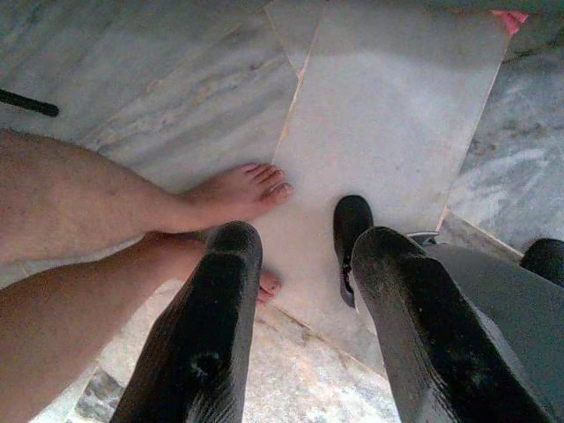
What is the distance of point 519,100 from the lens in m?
0.61

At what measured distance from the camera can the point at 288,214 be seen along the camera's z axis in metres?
0.65

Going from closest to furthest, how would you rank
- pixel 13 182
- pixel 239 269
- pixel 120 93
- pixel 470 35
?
pixel 239 269 < pixel 13 182 < pixel 470 35 < pixel 120 93

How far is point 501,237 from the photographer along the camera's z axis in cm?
61.4

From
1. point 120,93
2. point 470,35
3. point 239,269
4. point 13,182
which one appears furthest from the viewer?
point 120,93

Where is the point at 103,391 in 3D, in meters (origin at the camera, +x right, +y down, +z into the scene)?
(-0.365, 0.365, 0.720)

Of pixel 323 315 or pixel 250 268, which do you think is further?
pixel 323 315

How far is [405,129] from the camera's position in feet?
2.05

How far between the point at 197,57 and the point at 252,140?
0.19m

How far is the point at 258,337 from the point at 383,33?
58.7 centimetres

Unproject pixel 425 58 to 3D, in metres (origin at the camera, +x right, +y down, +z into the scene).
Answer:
(0.242, -0.262, 0.616)

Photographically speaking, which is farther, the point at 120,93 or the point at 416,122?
the point at 120,93

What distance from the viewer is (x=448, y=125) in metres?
0.62

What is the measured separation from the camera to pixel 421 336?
0.06 metres

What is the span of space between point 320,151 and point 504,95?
12.79 inches

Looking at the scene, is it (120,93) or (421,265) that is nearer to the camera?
(421,265)

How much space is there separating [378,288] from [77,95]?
785 millimetres

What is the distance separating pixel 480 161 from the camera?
2.017 ft

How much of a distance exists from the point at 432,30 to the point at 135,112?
0.56 m

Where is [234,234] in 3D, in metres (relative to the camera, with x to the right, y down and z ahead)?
(-0.013, 0.006, 0.091)

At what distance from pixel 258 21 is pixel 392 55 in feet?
0.81

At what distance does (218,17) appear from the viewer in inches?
25.78

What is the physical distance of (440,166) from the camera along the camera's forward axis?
0.62m
